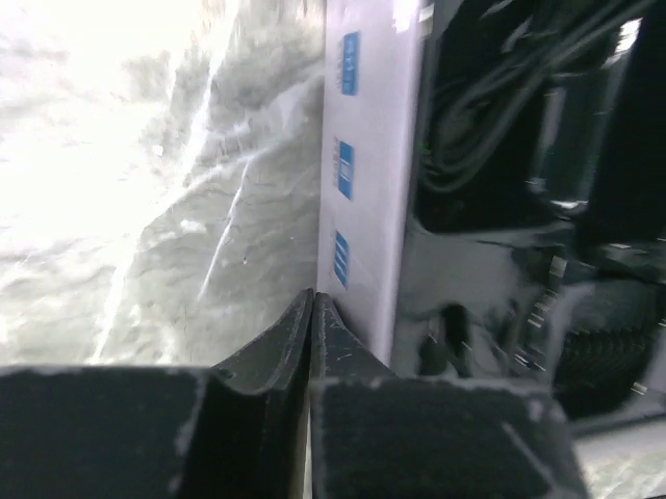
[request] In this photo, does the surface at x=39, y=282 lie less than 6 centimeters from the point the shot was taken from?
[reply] no
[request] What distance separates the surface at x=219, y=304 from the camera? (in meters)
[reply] 0.166 meters
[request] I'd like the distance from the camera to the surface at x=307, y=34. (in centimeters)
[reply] 13.5 centimeters
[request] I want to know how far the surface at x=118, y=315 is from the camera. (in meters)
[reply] 0.158 meters
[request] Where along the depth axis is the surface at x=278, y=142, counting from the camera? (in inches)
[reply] 5.8 inches
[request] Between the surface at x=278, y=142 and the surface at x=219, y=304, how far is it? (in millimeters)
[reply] 69 millimeters
